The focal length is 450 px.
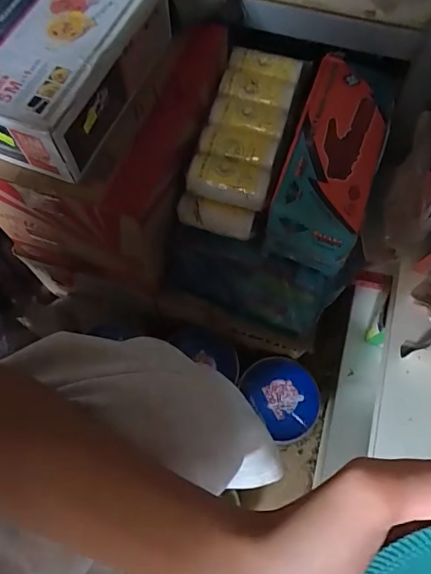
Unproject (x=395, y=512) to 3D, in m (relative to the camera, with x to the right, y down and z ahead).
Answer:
(0.063, 0.078, 0.162)

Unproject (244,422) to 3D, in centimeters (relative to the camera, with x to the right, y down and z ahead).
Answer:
(2.1, 9.7, 33.3)

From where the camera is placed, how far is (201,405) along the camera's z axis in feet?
1.007

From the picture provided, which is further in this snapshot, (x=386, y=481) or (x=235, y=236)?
(x=235, y=236)

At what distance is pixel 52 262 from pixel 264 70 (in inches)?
15.20

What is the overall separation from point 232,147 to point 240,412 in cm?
30.5

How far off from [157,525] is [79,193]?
1.062ft

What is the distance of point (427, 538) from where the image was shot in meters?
0.172

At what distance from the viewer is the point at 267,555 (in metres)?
0.174

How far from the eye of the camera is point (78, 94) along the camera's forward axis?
0.392 meters

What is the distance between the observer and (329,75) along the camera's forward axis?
0.558 m

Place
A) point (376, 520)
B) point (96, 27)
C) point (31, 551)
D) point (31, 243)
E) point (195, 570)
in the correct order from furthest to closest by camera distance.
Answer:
point (31, 243), point (96, 27), point (31, 551), point (195, 570), point (376, 520)

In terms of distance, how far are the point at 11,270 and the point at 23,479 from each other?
61.5cm

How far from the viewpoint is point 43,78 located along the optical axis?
15.47 inches

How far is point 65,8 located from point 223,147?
0.208 m

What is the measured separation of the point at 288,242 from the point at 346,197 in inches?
3.03

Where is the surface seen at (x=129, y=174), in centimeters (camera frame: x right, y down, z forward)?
(-8.7, -11.4, 44.9)

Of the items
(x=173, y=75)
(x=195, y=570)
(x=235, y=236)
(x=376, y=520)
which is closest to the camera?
(x=376, y=520)

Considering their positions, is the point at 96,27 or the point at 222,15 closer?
the point at 96,27

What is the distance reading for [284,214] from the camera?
0.463m

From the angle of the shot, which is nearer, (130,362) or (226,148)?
(130,362)

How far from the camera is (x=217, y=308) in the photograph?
606 millimetres

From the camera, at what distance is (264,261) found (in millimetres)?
526
